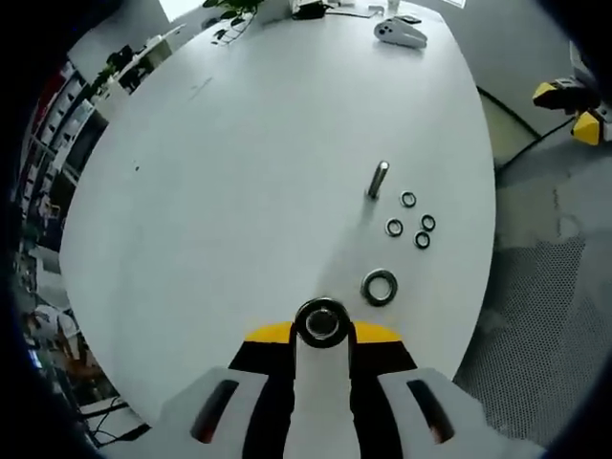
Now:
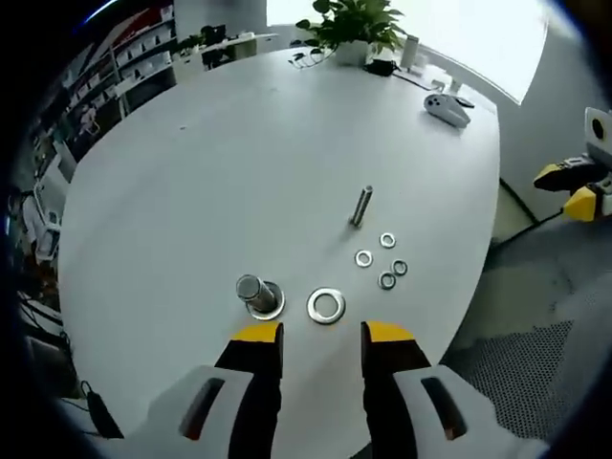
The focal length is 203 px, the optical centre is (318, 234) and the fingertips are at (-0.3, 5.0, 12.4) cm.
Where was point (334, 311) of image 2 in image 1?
[388, 289]
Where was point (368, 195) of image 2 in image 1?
[384, 170]
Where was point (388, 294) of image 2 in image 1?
[427, 252]
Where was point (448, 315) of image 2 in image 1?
[479, 252]
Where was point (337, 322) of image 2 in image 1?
[393, 299]
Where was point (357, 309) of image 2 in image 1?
[405, 278]
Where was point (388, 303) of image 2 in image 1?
[429, 262]
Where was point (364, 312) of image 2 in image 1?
[412, 278]
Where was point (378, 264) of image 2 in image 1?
[408, 226]
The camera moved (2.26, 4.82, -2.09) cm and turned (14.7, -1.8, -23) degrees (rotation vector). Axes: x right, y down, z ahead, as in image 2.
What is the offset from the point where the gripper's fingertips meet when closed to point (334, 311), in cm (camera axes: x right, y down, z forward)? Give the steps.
In image 1: (388, 289)
Lens distortion: small
With the camera's turn undone = (388, 289) rotated by (-14.7, 1.8, 23) degrees = (362, 379)
Disparity in y = 379 - 311 = 68 px
Pixels from centre = 379 - 234 = 145 px
Depth = (focal length × move down - pixels from centre × move ahead) / disparity = (203 × 4.82 - 145 × (-2.09)) / 68 = (978.46 - (-303.05)) / 68 = 1281.51 / 68 = 18.8 cm
Right of the camera ≈ 1.6 cm
Down from the camera ≈ 7.6 cm
Offset = (right, down, depth) - fingertips = (1.6, 7.6, 18.8) - (-0.3, 5.0, 12.4) = (1.9, 2.6, 6.4) cm
Between the fingers? no
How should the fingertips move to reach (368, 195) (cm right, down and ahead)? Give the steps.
In image 1: (384, 170)
Lens distortion: small
With the camera's turn undone = (384, 170) rotated by (-14.7, 1.8, 23) degrees = (398, 253)
Disparity in y = 253 - 195 = 58 px
Pixels from centre = 253 - 234 = 19 px
Depth = (focal length × move down - pixels from centre × move ahead) / disparity = (203 × 4.82 - 19 × (-2.09)) / 58 = (978.46 - (-39.71)) / 58 = 1018.17 / 58 = 17.6 cm
Right of the camera ≈ 4.5 cm
Down from the camera ≈ -3.4 cm
Offset = (right, down, depth) - fingertips = (4.5, -3.4, 17.6) - (-0.3, 5.0, 12.4) = (4.8, -8.4, 5.2) cm
Between the fingers? no
